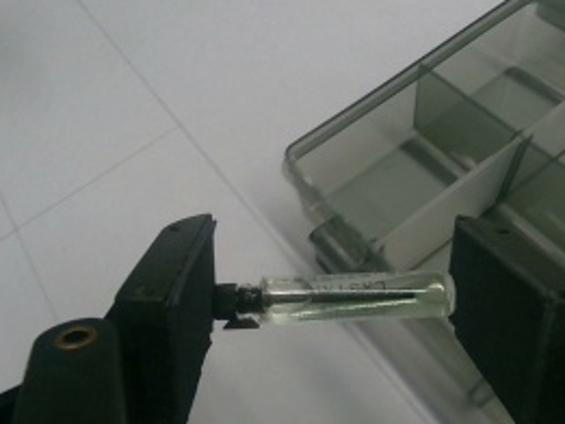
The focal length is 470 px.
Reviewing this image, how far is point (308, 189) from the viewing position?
15.9cm

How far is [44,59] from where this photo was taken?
288 mm

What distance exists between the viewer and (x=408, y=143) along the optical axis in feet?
0.681

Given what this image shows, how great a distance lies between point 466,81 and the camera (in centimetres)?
21.7

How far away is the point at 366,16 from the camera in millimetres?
259

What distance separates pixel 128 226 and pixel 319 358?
105mm

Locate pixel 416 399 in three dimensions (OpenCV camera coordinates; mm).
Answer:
(45, 63, 156)

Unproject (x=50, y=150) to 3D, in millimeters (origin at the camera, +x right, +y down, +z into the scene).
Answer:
(-120, -32, 247)

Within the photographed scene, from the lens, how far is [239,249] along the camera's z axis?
198mm

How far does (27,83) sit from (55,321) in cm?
15.7

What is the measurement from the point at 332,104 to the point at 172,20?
12.3cm

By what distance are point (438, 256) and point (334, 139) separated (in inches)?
2.35

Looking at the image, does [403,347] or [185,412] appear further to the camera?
[403,347]

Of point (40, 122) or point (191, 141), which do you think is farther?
point (40, 122)

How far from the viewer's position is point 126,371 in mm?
68

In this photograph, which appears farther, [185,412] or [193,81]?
[193,81]

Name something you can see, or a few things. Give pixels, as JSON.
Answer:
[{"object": "small glass vial", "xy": [358, 297]}]

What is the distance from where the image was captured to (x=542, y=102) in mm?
208
